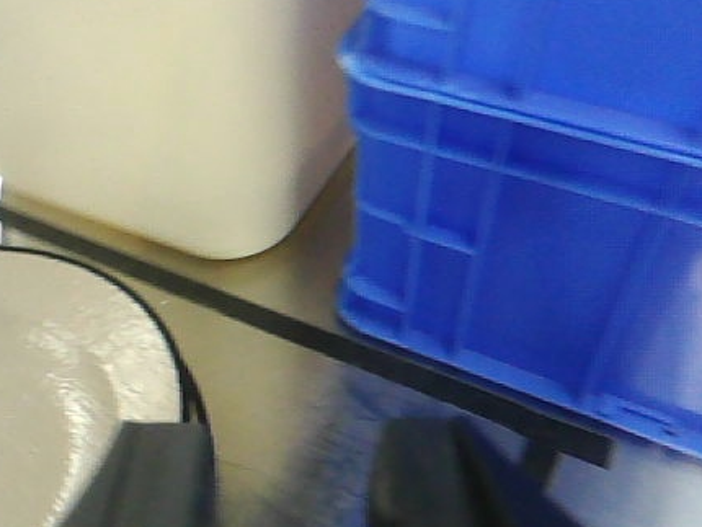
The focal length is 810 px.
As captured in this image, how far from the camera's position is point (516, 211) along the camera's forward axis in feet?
1.179

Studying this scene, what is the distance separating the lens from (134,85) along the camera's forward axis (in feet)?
1.313

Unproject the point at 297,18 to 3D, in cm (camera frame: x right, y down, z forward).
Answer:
(-2.5, -11.6, 38.4)

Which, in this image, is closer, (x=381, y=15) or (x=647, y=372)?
(x=381, y=15)

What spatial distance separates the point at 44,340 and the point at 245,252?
14.4 cm

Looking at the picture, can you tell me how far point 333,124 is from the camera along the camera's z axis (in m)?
0.498

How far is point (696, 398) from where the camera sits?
39.8 centimetres

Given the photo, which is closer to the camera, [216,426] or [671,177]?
[671,177]

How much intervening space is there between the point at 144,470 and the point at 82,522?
1.0 cm

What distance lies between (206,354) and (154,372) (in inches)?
3.57

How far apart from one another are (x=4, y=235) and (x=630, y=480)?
385 mm

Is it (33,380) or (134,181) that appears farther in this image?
(134,181)

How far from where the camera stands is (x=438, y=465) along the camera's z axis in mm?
102

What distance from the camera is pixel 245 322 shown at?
0.464 m

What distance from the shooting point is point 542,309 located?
396mm

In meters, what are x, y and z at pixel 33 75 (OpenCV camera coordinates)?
(-0.171, -0.101, 0.425)

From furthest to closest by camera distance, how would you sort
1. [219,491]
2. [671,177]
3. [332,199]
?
[332,199]
[219,491]
[671,177]

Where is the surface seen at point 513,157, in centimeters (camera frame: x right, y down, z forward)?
(6.6, -4.4, 33.9)

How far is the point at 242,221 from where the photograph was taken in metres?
0.467

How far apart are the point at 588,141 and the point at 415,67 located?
0.242 ft

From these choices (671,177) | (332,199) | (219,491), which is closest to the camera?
(671,177)

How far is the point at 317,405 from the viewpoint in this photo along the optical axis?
0.431 m

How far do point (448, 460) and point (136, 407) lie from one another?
0.878ft
